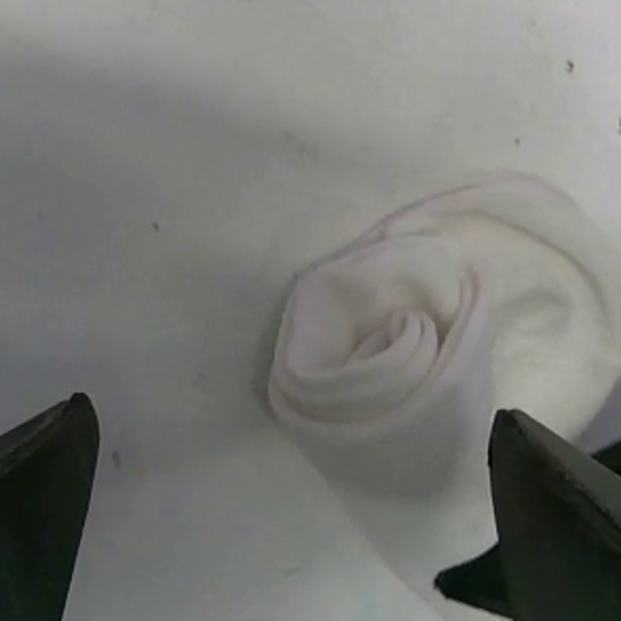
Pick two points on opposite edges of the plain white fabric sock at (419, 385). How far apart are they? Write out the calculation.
Actual size ~ 9.8 cm
Edges: (328, 477), (587, 218)
Size in pixels = sqrt((587 - 328)**2 + (477 - 218)**2) = 366 px
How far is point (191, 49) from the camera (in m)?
0.159
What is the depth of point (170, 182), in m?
0.165
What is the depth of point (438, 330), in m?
0.188
